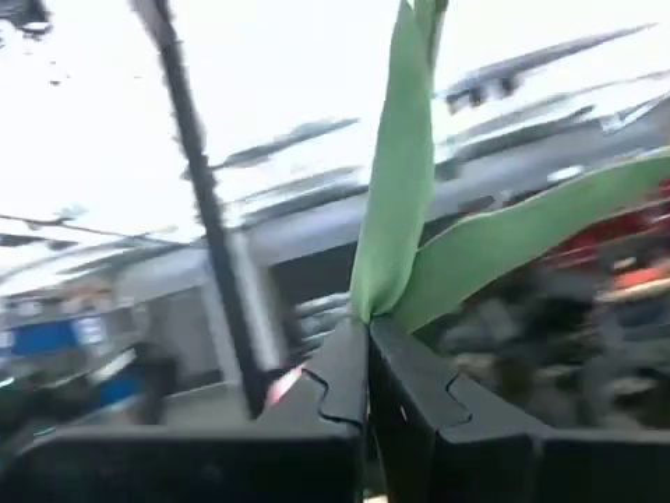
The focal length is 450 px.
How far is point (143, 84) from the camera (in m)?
3.154
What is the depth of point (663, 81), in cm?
434.8
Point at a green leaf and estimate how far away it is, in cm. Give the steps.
Location: (402, 175)
Edges: (374, 156), (432, 166)
Size in the image = √((432 − 374)² + (166 − 156)²) = 59 px
Real size ≈ 1.5 cm
Depth = focal length × real size ÷ size in the image = 450 × 1.5 ÷ 59 = 11.4 cm
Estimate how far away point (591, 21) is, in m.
3.894
